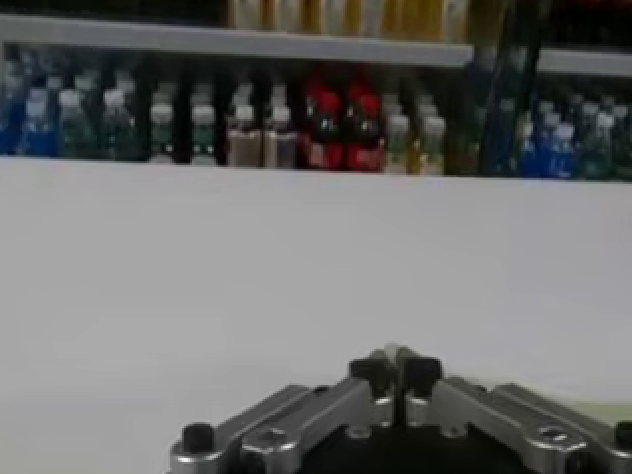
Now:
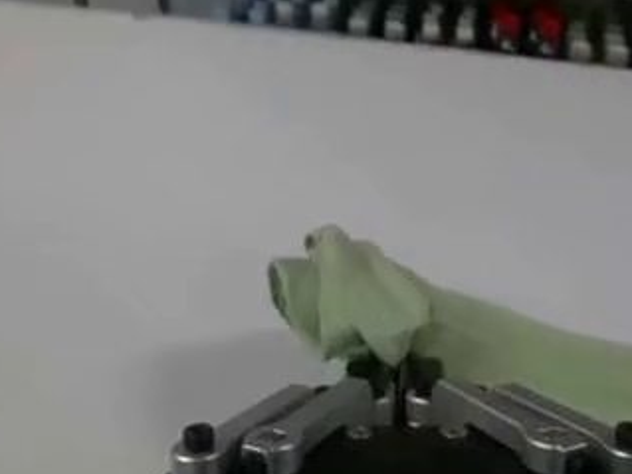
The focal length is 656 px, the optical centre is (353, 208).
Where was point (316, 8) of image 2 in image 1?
[109, 97]
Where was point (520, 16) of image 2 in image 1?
[335, 94]
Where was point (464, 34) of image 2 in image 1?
[280, 114]
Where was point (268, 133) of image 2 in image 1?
[129, 343]
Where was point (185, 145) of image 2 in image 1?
out of view
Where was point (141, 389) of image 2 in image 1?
out of view
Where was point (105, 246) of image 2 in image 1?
out of view
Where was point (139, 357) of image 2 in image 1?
out of view
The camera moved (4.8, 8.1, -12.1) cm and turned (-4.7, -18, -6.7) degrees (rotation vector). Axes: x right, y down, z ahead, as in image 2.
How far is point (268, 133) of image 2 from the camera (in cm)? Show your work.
In image 1: (129, 343)
Lens distortion: small
With the camera's turn undone = (129, 343) rotated by (4.7, 18, 6.7) degrees = (334, 268)
Disparity in y = 268 − 133 = 135 px
Pixels from centre = 268 − 208 = 60 px
Depth = (focal length × move down − pixels from centre × move ahead) / disparity = (656 × 8.1 − 60 × (-12.1)) / 135 = (5313.6 − (-726)) / 135 = 6039.6 / 135 = 44.7 cm
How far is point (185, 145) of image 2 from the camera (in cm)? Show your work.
In image 1: out of view, so can't triangulate
Estimated depth ≈ 43.1 cm
